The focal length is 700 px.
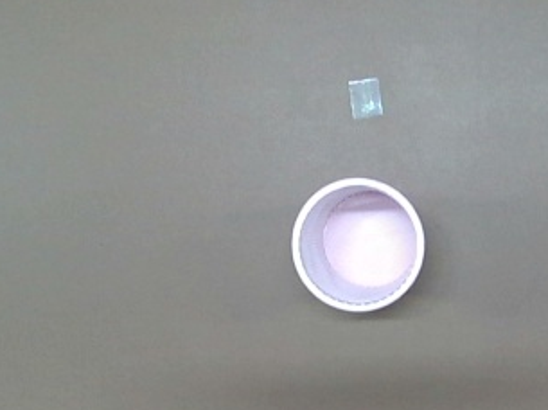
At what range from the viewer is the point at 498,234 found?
0.54 m

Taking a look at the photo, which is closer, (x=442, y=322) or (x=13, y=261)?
(x=442, y=322)

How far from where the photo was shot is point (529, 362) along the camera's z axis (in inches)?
21.15

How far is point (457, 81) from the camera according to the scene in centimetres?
55.1

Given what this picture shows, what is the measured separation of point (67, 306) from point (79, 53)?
8.28 inches

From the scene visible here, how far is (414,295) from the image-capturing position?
55.8cm

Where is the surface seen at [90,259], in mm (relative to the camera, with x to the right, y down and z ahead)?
(-153, 48, 613)

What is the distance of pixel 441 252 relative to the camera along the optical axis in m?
0.55

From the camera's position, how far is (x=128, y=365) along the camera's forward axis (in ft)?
1.99

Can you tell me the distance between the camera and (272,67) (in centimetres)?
58.3

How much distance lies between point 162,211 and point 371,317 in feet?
0.64

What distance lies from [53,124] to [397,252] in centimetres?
30.6

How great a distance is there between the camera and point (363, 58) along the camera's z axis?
0.57m

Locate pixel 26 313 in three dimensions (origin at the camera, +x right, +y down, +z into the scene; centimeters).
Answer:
(-21.1, 9.5, 62.3)

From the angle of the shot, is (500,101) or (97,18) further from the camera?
(97,18)

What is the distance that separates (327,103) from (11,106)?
265mm

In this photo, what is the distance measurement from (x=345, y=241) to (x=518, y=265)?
0.460 feet

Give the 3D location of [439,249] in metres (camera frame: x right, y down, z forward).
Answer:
(0.134, 0.035, 0.553)

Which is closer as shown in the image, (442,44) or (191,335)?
(442,44)

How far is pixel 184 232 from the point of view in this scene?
1.962ft

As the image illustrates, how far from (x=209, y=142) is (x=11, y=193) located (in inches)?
6.91
